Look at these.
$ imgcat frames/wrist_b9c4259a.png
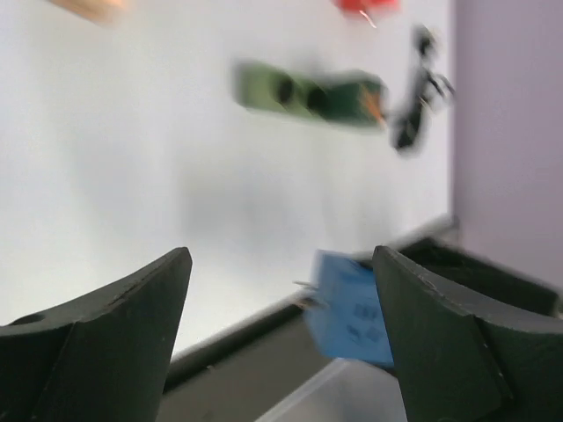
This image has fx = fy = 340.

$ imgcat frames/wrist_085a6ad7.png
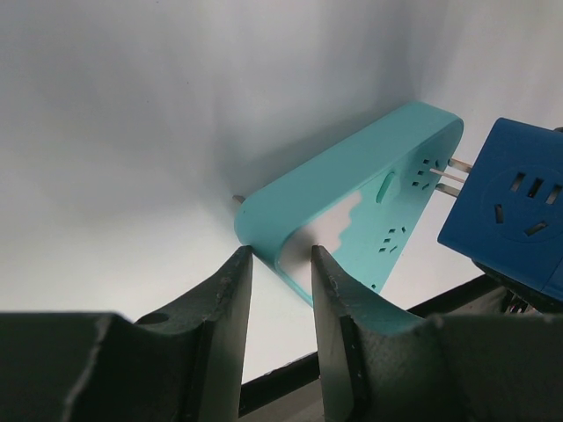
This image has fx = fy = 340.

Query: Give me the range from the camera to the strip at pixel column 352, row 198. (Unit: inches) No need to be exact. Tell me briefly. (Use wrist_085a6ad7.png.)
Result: It's roughly 6 inches from the lens.
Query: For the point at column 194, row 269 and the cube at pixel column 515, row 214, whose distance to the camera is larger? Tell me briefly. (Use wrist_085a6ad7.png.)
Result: The point at column 194, row 269, it's more distant.
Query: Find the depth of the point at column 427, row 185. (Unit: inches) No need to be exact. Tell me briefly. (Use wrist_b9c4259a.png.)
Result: Depth: 29 inches.
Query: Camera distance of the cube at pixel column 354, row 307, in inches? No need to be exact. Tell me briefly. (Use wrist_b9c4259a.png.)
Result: Depth: 8 inches.
